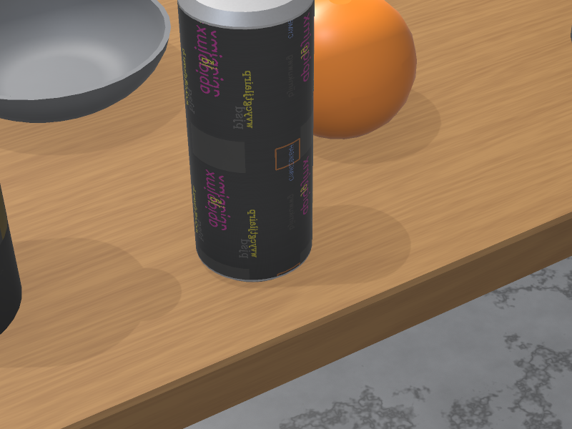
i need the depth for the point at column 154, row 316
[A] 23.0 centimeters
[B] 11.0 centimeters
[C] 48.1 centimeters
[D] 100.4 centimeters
[C]
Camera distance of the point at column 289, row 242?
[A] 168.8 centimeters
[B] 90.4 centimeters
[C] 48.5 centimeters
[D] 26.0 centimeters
[C]
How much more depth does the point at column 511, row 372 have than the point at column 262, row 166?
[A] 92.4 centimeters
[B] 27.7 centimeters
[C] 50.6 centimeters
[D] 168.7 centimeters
[A]
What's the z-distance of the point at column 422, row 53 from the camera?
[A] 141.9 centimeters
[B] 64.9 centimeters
[B]
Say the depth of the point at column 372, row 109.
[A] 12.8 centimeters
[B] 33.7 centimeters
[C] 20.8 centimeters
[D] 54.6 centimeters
[D]
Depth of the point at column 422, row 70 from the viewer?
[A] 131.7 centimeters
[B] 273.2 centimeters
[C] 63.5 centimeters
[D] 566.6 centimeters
[C]
